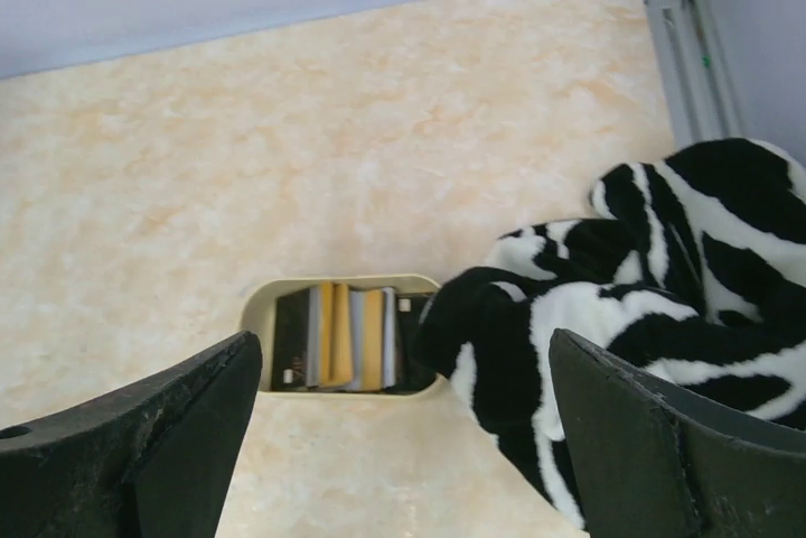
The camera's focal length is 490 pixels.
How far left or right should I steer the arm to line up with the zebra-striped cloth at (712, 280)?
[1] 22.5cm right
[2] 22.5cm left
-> 1
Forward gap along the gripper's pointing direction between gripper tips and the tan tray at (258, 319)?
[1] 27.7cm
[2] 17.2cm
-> 2
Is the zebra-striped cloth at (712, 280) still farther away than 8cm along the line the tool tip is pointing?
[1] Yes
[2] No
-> 1
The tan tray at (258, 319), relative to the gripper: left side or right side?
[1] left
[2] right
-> 1
